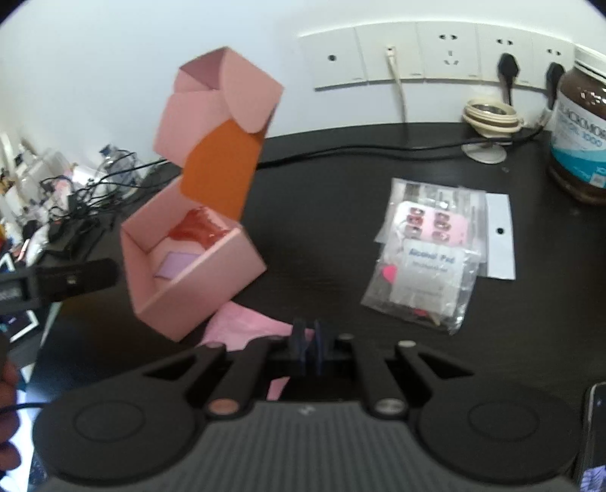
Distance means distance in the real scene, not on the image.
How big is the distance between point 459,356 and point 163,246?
351 millimetres

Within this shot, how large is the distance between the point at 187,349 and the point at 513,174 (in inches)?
15.38

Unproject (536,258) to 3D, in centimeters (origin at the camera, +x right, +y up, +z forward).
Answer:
(19.9, -0.1, 18.3)

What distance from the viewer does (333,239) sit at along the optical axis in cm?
26.4

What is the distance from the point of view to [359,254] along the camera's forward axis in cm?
24.4

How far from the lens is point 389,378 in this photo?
67 mm

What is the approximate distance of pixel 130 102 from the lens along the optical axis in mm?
468

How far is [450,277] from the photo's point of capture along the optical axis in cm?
17.9

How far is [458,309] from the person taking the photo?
17.3cm

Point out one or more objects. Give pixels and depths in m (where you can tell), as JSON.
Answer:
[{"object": "wall sockets", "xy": [436, 53], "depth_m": 0.277}, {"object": "clear packet", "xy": [428, 257]}]

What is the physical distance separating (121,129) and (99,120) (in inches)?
3.78

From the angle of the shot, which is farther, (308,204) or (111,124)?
(111,124)

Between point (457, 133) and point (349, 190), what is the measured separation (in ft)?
0.627

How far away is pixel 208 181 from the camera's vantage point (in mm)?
185

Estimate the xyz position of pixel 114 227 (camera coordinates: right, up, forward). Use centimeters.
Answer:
(-37.1, 5.9, 44.9)

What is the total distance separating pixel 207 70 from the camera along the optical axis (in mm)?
223

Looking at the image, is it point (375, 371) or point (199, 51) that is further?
point (199, 51)

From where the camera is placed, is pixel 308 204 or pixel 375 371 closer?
pixel 375 371
